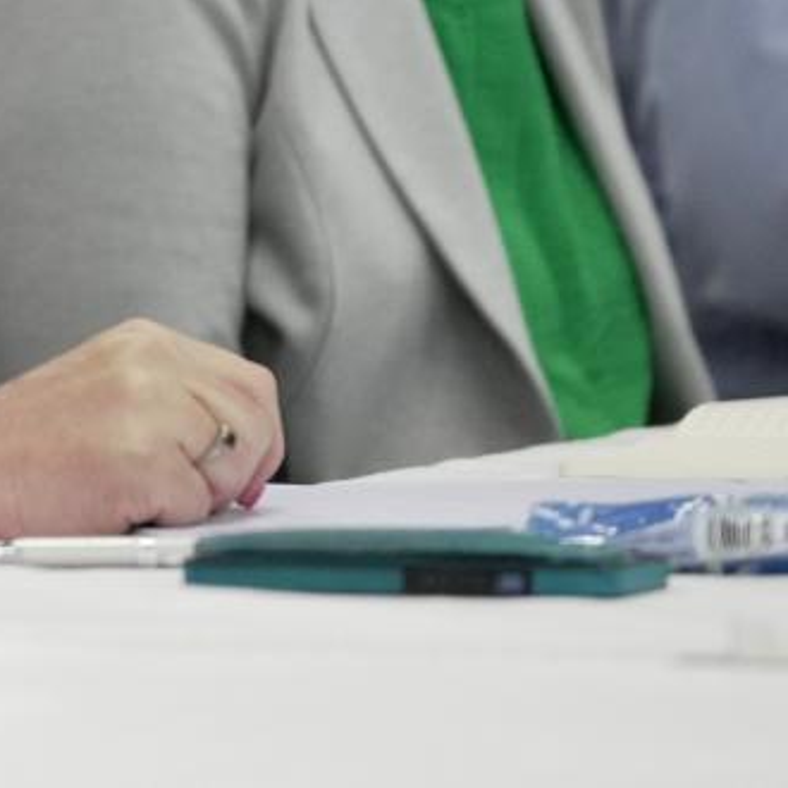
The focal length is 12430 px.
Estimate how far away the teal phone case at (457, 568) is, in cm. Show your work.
Opposite edges: (186, 559), (667, 565)
True span ~ 14.9 cm
Span in the image = sqrt((667 - 186)**2 + (565 - 559)**2) = 481 px
Depth = focal length * true span / span in the image = 12430 * 14.9 / 481 = 385.0 cm
